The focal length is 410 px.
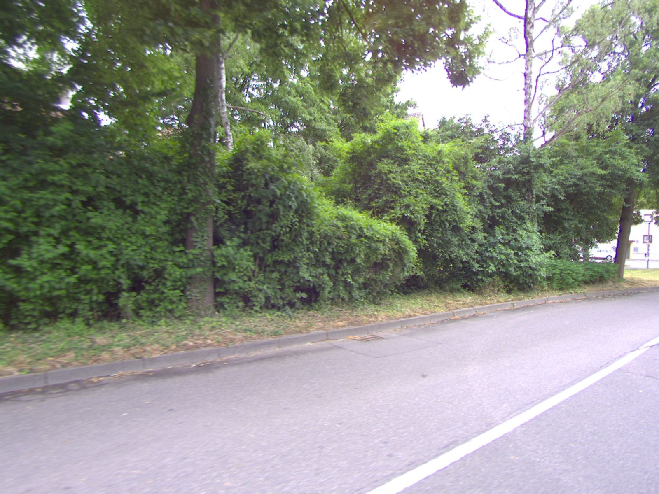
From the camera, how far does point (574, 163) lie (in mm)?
15587

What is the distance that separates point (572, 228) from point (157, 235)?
63.2ft

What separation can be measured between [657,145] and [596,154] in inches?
116

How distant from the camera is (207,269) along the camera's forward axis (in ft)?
21.3

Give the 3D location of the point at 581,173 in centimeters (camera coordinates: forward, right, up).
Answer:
(1488, 899, 252)

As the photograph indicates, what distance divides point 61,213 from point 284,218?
3.52m

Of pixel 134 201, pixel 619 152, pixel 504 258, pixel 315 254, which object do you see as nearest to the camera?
pixel 134 201

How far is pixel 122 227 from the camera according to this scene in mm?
5781

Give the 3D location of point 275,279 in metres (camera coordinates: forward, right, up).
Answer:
(8.06, -1.09, -0.63)

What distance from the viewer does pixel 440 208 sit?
1061cm

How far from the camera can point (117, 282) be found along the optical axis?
6.25 m

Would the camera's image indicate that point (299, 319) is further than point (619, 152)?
No

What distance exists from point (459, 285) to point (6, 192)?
36.0ft

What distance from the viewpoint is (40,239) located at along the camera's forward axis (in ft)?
16.5

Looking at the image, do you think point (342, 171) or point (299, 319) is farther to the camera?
point (342, 171)

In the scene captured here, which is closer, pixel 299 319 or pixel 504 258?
pixel 299 319

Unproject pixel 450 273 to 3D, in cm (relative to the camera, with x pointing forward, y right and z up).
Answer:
(1272, 375, -81)

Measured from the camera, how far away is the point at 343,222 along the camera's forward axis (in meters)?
8.16

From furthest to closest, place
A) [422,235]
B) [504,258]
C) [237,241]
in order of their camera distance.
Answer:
[504,258] > [422,235] > [237,241]

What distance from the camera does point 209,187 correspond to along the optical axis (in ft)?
20.9

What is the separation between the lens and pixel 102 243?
5.61 meters

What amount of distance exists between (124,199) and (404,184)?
6516mm

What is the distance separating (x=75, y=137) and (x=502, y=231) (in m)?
11.6
